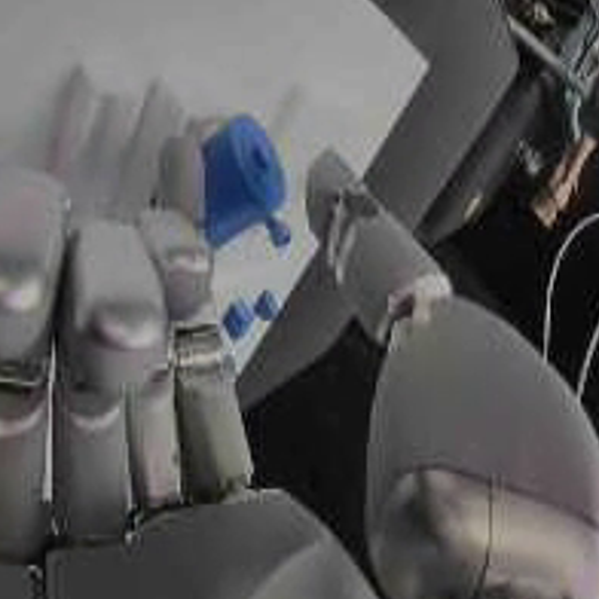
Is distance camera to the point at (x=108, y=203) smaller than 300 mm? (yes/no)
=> yes
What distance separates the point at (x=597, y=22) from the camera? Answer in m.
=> 0.884 m
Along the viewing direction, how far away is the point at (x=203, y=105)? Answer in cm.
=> 15.7 cm
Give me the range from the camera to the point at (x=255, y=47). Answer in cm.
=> 15.5 cm
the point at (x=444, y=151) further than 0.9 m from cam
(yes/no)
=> no
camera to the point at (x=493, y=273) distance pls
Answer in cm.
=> 250.1 cm
